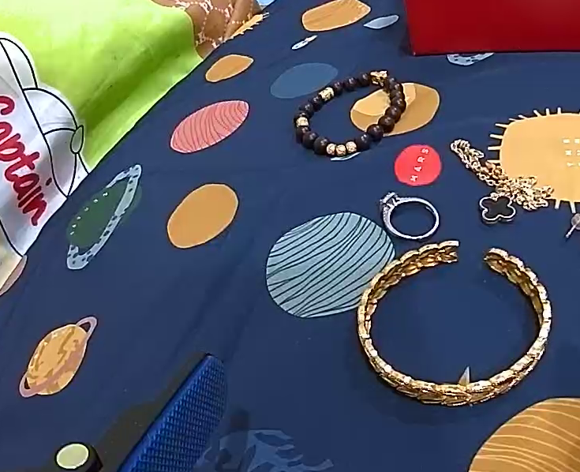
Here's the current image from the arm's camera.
Distance of the surface at (409, 234) from the lens?

6.8 inches

Camera distance of the surface at (101, 237)?

9.1 inches

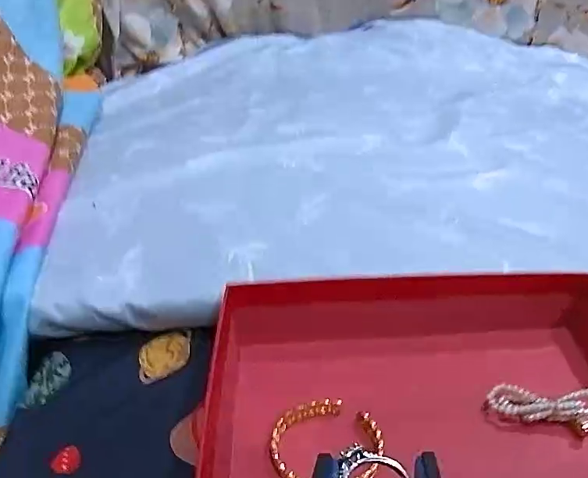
Distance of the surface at (442, 264) from the lens?

12.4 inches

Camera distance of the surface at (280, 98)?

25.7 inches

